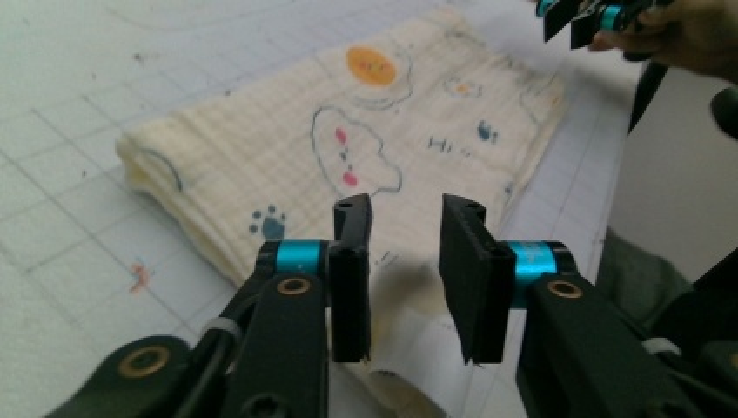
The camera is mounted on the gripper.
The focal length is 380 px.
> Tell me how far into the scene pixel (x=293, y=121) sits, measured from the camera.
It's 189 mm away.
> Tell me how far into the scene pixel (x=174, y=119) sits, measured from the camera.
It's 152 mm away.
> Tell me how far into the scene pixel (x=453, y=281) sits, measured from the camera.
It's 91 mm away.
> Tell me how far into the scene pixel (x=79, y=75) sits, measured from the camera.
It's 182 mm away.
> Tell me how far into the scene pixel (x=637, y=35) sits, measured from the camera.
It's 313 mm away.
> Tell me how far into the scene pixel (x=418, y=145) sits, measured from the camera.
It's 222 mm away.
